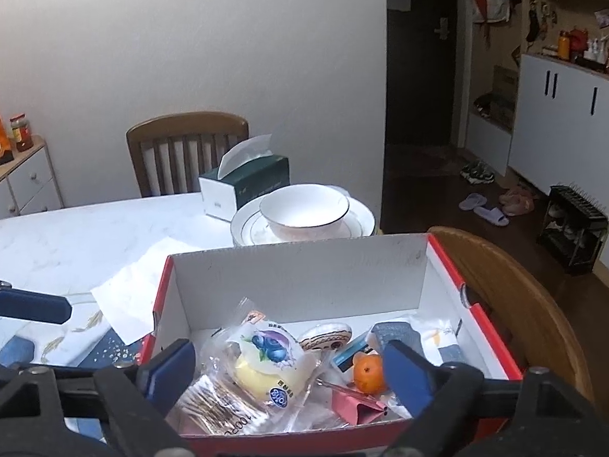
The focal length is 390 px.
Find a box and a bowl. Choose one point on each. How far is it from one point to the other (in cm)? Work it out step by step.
Box: at (262, 175), depth ≈ 65.6 cm
Bowl: at (300, 211), depth ≈ 53.9 cm
Offset in the image plane ≈ 9.7 cm
Depth offset = 65.6 − 53.9 = 11.7 cm
Straight-line distance = √(offset in the image plane² + depth offset²) = √(9.7² + 11.7²) = 15.2 cm
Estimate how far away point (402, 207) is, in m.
2.255
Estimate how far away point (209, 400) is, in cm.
31.4
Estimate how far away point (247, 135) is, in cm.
120.6
